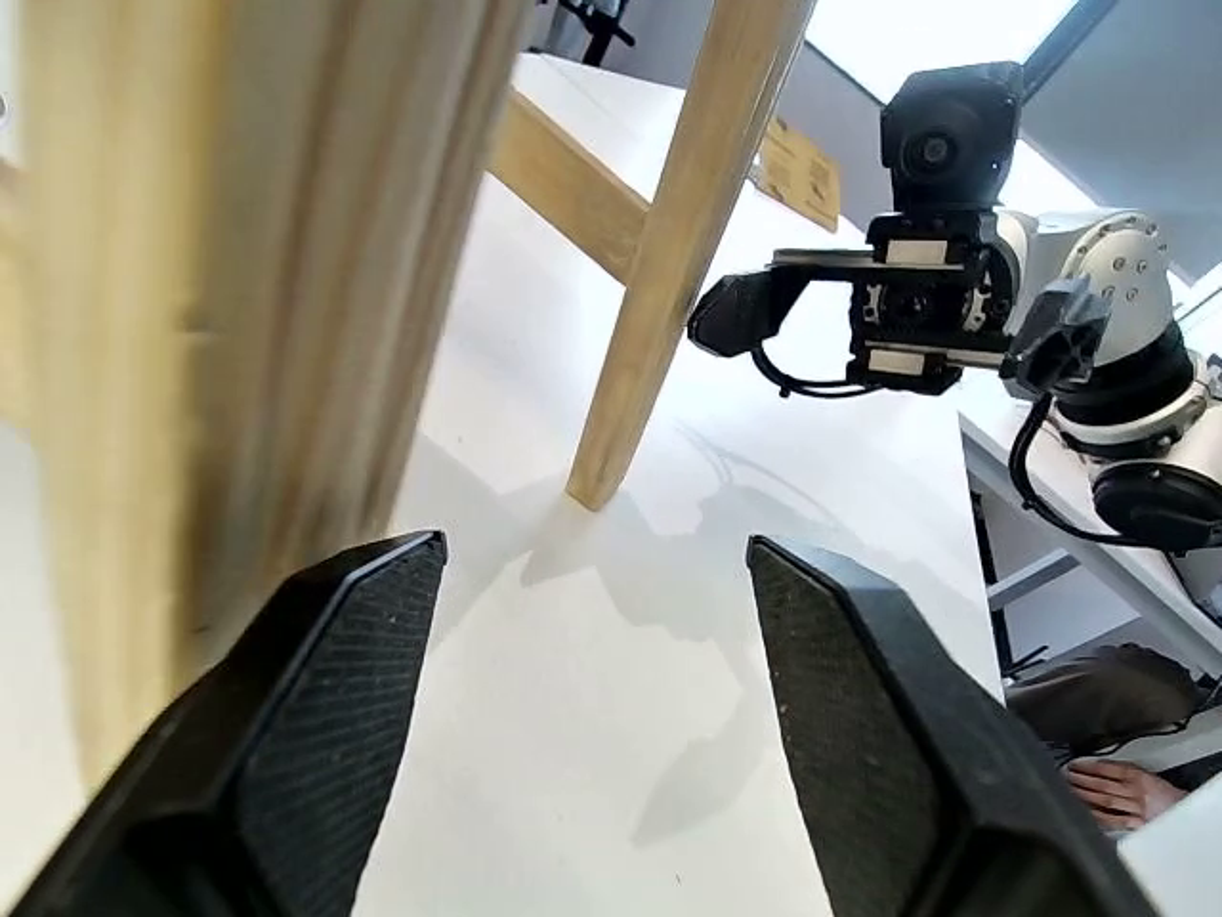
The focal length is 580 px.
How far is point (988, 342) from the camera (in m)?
0.229
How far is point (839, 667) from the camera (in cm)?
6.9
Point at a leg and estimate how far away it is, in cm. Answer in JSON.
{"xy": [753, 39], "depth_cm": 15.3}
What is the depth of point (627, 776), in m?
0.200
